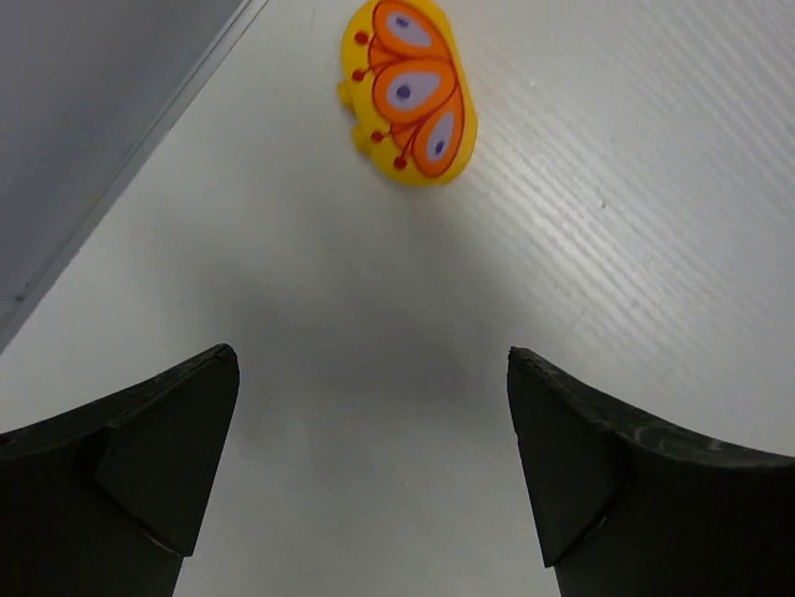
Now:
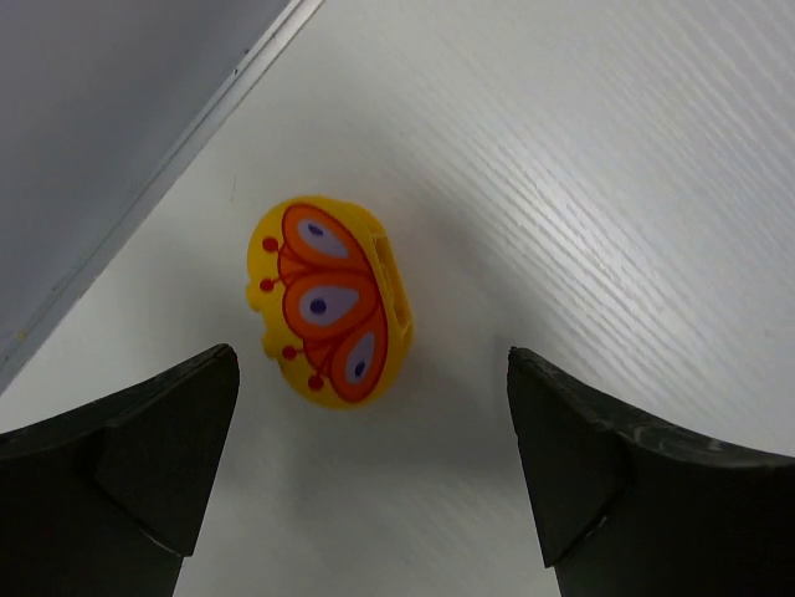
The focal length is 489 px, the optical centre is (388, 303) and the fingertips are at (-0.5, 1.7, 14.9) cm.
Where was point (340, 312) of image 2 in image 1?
[423, 96]
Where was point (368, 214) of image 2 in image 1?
[443, 13]
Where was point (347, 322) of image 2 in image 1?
[429, 105]
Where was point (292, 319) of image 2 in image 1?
[381, 104]
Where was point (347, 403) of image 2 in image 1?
[427, 180]
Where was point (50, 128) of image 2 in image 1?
out of view
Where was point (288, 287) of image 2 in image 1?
[377, 76]
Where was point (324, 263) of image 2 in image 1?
[410, 52]
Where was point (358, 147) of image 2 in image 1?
out of view
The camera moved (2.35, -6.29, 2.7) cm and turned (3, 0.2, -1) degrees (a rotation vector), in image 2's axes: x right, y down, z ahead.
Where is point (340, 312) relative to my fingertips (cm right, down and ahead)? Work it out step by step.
Match in image 1: (423, 96)
Lens distortion: small
Corrected for the turn = (423, 96) rotated by (-3, -0.2, 1) degrees = (424, 126)
Shift in y = 126 - 312 = -186 px
Pixels from centre = 126 - 303 = -177 px
Depth = (focal length * move down - pixels from centre * move ahead) / shift = (489 * (-6.29) - (-177) * 2.7) / (-186) = (-3075.81 - (-477.9)) / (-186) = -2597.91 / (-186) = 14.0 cm
Right of the camera = (x - centre x) * depth / focal length = (340 - 388) * 14.0 / 489 = -1.4 cm
Down from the camera = (y - centre y) * depth / focal length = (312 - 303) * 14.0 / 489 = 0.3 cm
Offset = (right, down, depth) - fingertips = (-1.4, 0.3, 14.0) - (-0.5, 1.7, 14.9) = (-0.9, -1.4, -0.9) cm
Between the fingers? maybe
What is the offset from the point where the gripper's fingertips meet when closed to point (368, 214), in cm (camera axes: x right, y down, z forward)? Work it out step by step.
Match in image 1: (443, 13)
Lens distortion: small
Corrected for the turn = (443, 13) rotated by (-3, -0.2, 1) degrees = (444, 48)
Shift in y = 48 - 214 = -166 px
Pixels from centre = 48 - 303 = -255 px
Depth = (focal length * move down - pixels from centre * move ahead) / shift = (489 * (-6.29) - (-255) * 2.7) / (-166) = (-3075.81 - (-688.5)) / (-166) = -2387.31 / (-166) = 14.4 cm
Right of the camera = (x - centre x) * depth / focal length = (368 - 388) * 14.4 / 489 = -0.6 cm
Down from the camera = (y - centre y) * depth / focal length = (214 - 303) * 14.4 / 489 = -2.6 cm
Offset = (right, down, depth) - fingertips = (-0.6, -2.6, 14.4) - (-0.5, 1.7, 14.9) = (-0.1, -4.3, -0.5) cm
Between the fingers? no
